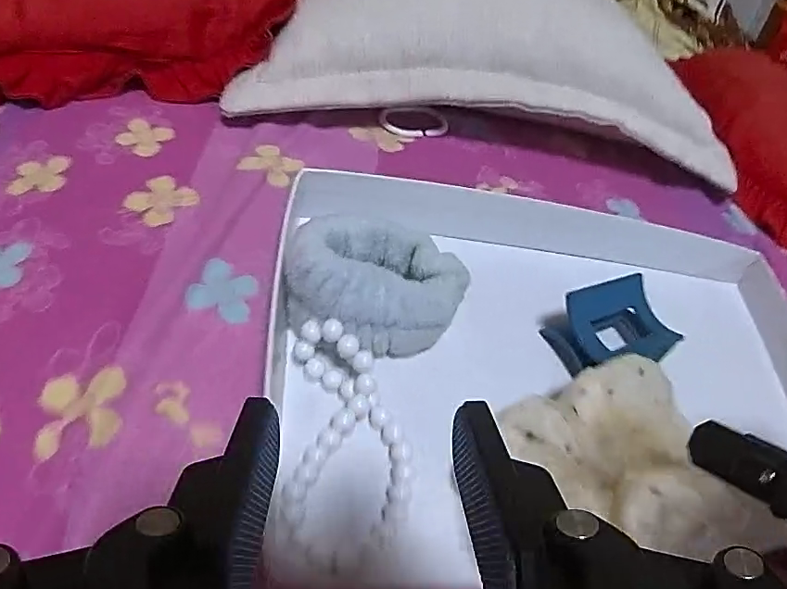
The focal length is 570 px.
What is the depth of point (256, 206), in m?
0.316
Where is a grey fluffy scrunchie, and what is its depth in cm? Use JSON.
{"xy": [382, 281], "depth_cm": 24.4}
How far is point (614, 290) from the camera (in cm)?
28.4
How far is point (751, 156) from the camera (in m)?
0.456
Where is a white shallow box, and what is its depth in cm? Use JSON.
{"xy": [748, 369], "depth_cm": 31.4}
